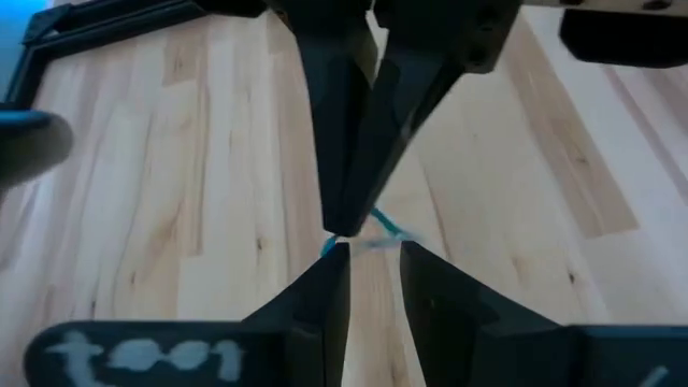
the depth at the point at column 370, row 81? (Unit: millimetres)
=> about 116 mm
In this picture, how far from the camera is the point at column 545, row 26? (Unit: millimetres)
=> about 332 mm
Would you say the point at column 591, row 94 or the point at column 547, row 19 is farther from the camera?
=> the point at column 547, row 19
Roughly how far is the point at column 274, row 96 from the point at column 370, row 81 in the actual scene? (Unit: millimetres)
=> about 270 mm
Assess if the point at column 568, row 66 is at a larger distance from the camera than the point at column 274, row 96. Return a boolean.
=> false
Could you tell me how far apart the point at column 545, row 26 and the point at column 568, row 66 really are? (Unit: millimetres)
=> about 54 mm
Guess how far the point at column 94, row 234 is from the lens. (Unit: millimetres)
=> about 333 mm
